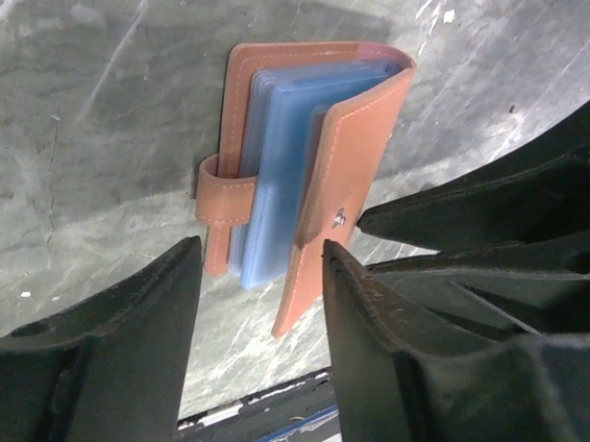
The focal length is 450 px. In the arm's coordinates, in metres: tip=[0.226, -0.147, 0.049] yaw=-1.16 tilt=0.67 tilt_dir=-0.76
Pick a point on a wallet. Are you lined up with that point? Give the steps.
Wallet: at (355, 124)
Spot straight below the gripper: (217, 202)
Error right in the image ≈ 0.036 m
Error up in the image ≈ 0.036 m
Image right, in the arm's axes = (cos(yaw), sin(yaw)) = (cos(-1.16), sin(-1.16)) = (0.399, -0.917)
Image up, in the arm's axes = (-sin(yaw), cos(yaw)) = (0.917, 0.399)
Move = error right × image right + error up × image up = 0.036 × (0.399, -0.917) + 0.036 × (0.917, 0.399) = (0.047, -0.019) m
Target = tip + move = (0.226, -0.147) + (0.047, -0.019) = (0.273, -0.166) m
Distance to move = √(0.047² + (-0.019)²) = 0.051 m
Lined up (within 0.02 m)? 0.051 ≥ 0.02, so no
